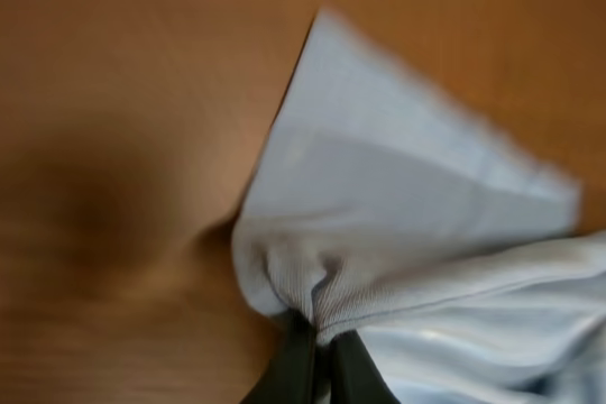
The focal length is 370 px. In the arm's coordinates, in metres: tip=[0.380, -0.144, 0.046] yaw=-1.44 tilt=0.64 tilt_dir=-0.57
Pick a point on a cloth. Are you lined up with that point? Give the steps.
Cloth: at (402, 212)
Where the gripper would land, going straight down: (264, 291)
Offset right in the image ≈ 0.070 m
Offset up in the image ≈ 0.031 m
Image right, in the arm's axes = (cos(yaw), sin(yaw)) = (cos(-1.44), sin(-1.44)) = (0.130, -0.991)
Image up, in the arm's axes = (-sin(yaw), cos(yaw)) = (0.991, 0.130)
Move = offset right · image right + offset up · image up = 0.070 · (0.130, -0.991) + 0.031 · (0.991, 0.130) = (0.040, -0.065) m
New position = tip + move = (0.380, -0.144) + (0.040, -0.065) = (0.420, -0.209) m
Distance to move = √(0.040² + (-0.065)²) = 0.076 m
Lined up (within 0.02 m)? 0.076 ≥ 0.02, so no
